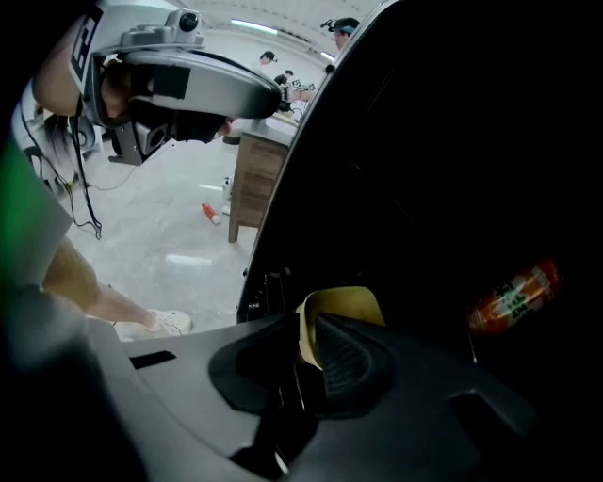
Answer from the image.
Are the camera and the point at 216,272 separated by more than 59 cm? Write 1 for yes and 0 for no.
1
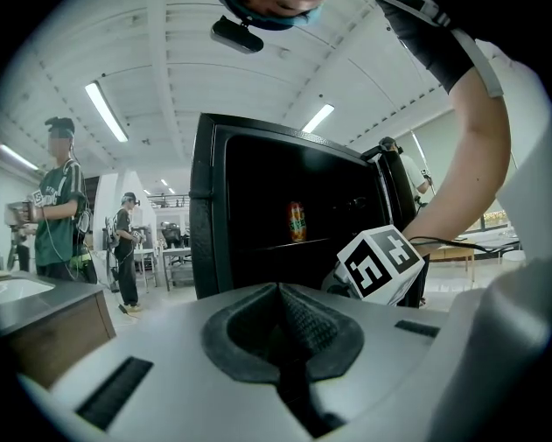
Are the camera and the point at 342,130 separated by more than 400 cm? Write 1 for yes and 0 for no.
0
